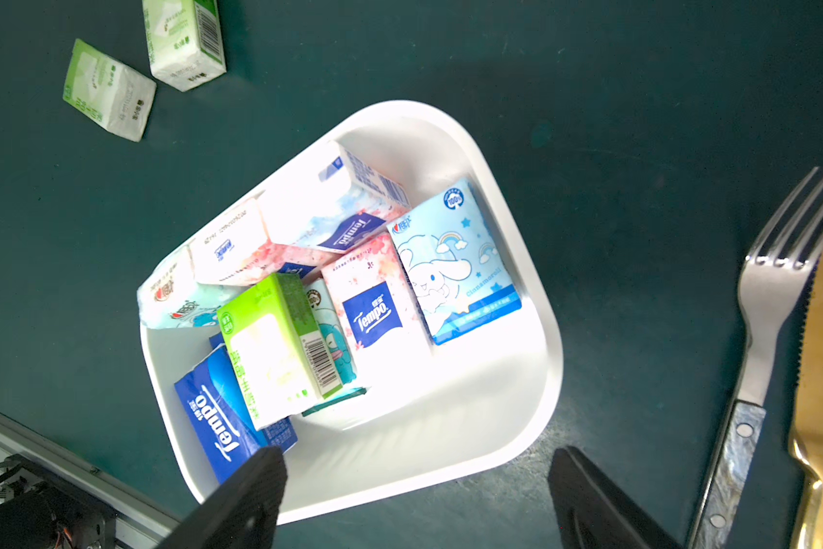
Input: Taking x to grow rightward, would the offset dx = x_object - x_centre for the green packet @ 107,89 be negative or positive? Format: JSON
Output: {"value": "negative"}
Input: If the camera rolled a full turn around its lens axis, which side of the image would the green packet @ 107,89 be on, right or left? Format: JSON
Output: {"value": "left"}
